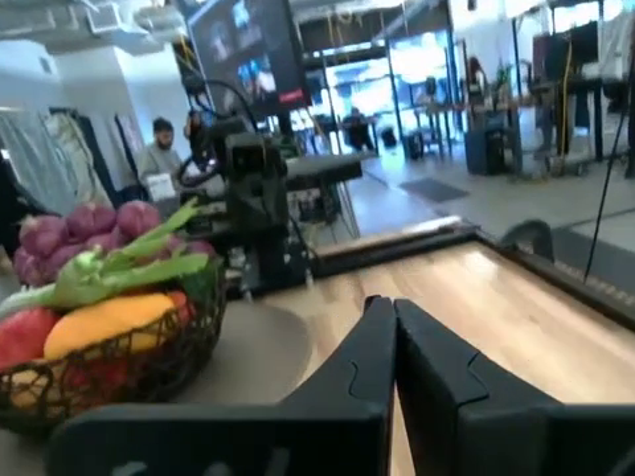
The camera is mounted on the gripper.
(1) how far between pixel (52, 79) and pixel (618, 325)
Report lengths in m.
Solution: That's roughly 6.28 meters.
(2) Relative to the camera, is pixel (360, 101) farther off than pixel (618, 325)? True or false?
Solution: true
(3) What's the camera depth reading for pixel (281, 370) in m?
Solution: Roughly 0.50 meters from the viewpoint.
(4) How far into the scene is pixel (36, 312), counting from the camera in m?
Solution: It's roughly 0.46 meters from the lens.
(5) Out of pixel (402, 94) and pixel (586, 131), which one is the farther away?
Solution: Pixel (402, 94) sits farther back.
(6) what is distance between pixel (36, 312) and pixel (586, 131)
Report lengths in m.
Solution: About 5.51 meters.
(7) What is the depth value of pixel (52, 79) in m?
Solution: Roughly 5.31 meters.
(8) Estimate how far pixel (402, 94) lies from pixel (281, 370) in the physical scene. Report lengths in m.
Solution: Somewhere around 5.90 meters.
